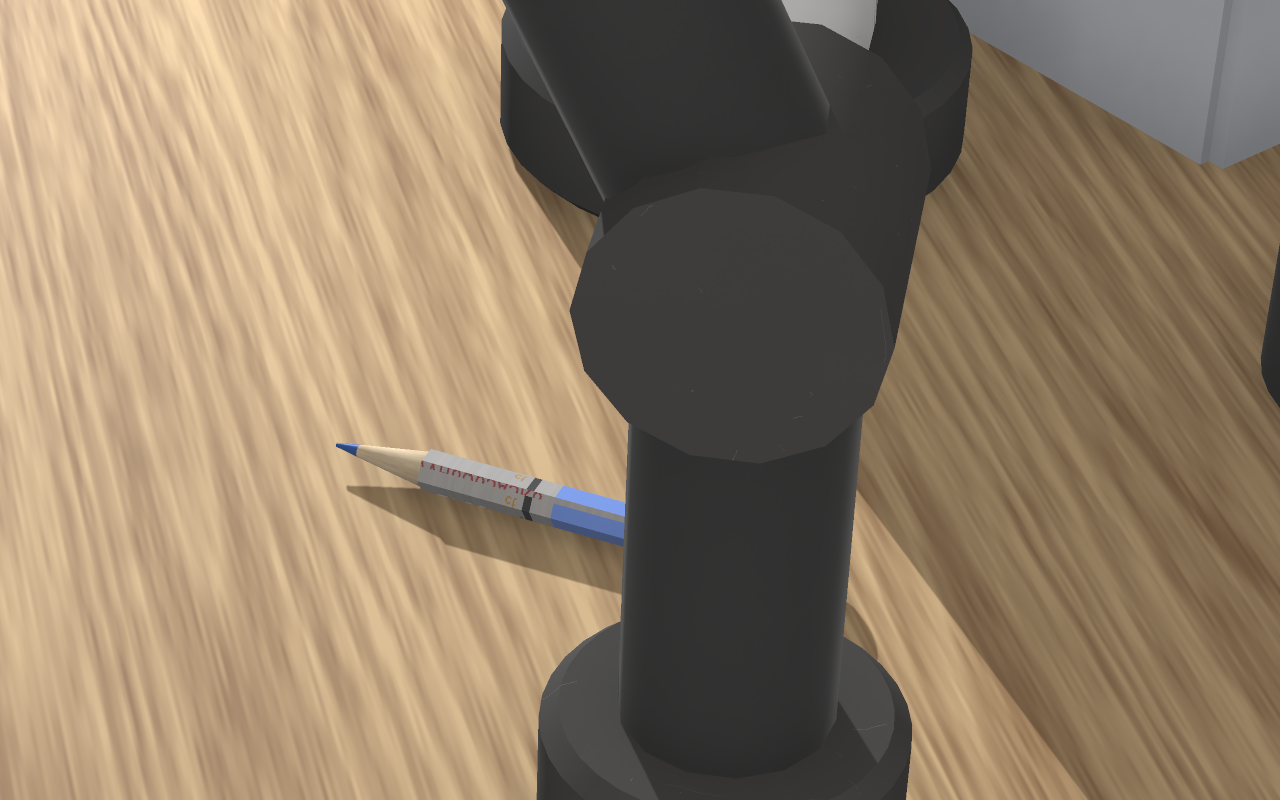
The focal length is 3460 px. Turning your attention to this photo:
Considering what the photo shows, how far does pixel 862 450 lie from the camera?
862 mm

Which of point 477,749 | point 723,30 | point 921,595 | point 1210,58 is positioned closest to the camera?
point 723,30

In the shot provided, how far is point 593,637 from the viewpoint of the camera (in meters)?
0.743

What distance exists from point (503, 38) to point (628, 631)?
0.987 feet

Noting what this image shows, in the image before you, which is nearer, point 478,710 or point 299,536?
point 478,710

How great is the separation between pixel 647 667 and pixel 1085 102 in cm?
36.3

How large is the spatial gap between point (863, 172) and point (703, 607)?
0.099 metres

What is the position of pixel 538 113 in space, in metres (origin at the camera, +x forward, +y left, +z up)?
(0.943, 0.028, 0.078)

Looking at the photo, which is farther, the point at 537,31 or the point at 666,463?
the point at 666,463

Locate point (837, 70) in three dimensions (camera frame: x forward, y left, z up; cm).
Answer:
(65.7, -3.7, 6.3)

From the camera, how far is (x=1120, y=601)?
0.815 m

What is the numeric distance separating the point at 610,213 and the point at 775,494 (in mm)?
70

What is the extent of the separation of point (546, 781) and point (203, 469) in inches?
6.49

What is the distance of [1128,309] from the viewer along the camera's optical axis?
36.17 inches

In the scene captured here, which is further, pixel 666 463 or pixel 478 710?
pixel 478 710

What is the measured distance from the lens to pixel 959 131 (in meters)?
0.965

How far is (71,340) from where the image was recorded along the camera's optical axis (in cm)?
88.9

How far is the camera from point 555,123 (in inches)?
36.91

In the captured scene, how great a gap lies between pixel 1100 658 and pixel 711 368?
0.643 feet

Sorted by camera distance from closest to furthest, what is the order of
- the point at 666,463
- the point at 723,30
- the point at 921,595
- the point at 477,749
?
the point at 723,30, the point at 666,463, the point at 477,749, the point at 921,595

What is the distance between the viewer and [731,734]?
699 millimetres

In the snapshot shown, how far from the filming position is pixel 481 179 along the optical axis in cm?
96.1

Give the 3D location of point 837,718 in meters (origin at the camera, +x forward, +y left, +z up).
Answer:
(0.723, -0.041, -0.066)
